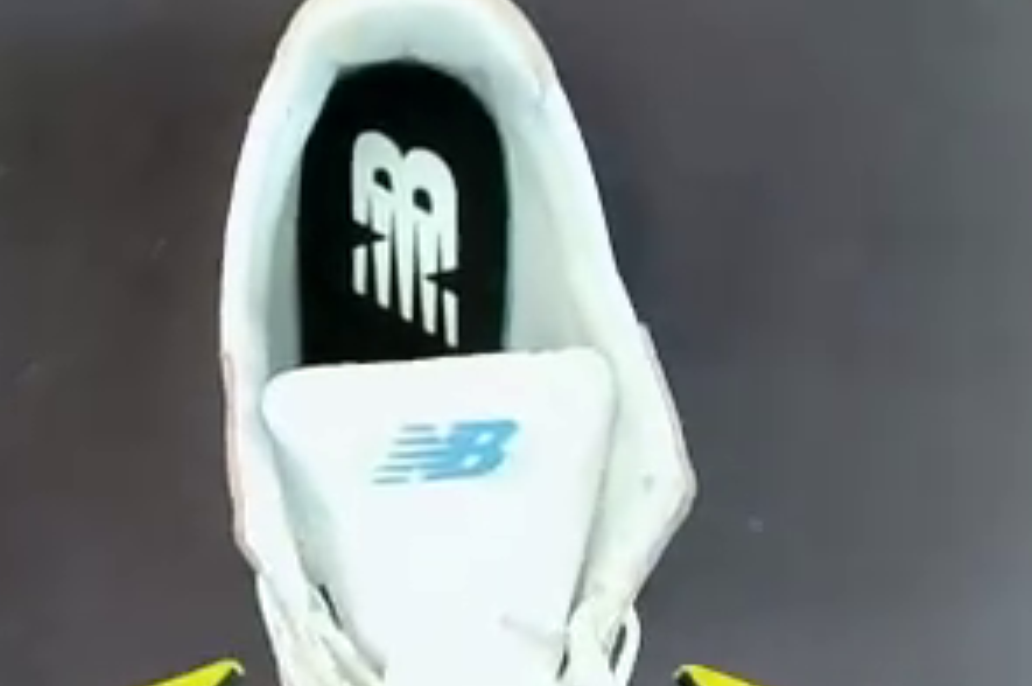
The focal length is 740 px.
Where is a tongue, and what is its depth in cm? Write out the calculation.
Position in the image: (439, 481)
Edge pixels: (302, 554), (585, 539)
Span in pixels = √((585 - 302)² + (554 - 539)²) = 283 px
Physical span ≈ 6.3 cm
Depth = focal length · physical span / span in pixels = 740 · 6.3 / 283 = 16.5 cm
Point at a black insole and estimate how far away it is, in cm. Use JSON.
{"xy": [400, 183], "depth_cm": 19.7}
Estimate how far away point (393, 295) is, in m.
0.201
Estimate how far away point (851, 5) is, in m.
0.239
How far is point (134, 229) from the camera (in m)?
0.233
